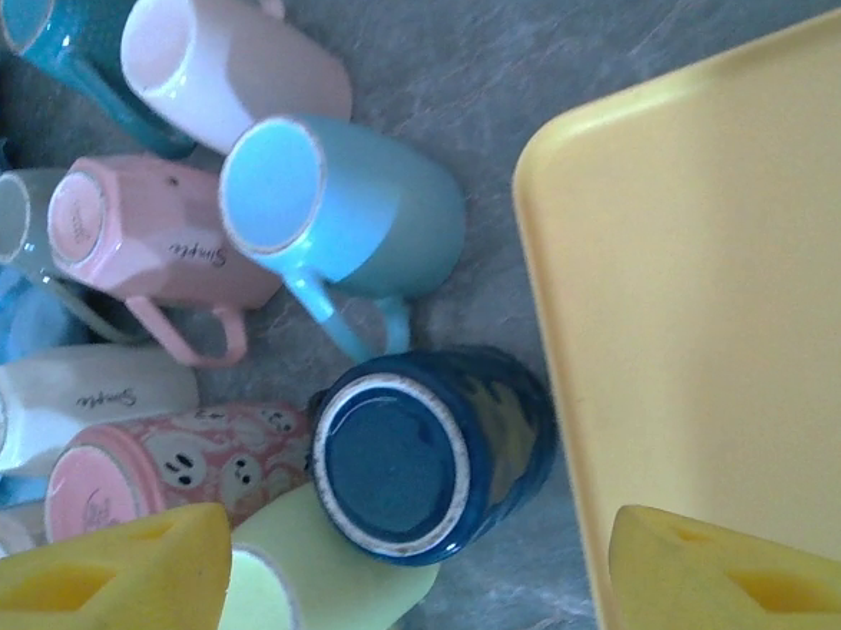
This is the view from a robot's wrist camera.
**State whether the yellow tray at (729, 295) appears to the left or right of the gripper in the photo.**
right

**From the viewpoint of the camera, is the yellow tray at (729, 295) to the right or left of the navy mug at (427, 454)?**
right

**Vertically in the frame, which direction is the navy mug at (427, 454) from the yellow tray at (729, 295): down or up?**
down

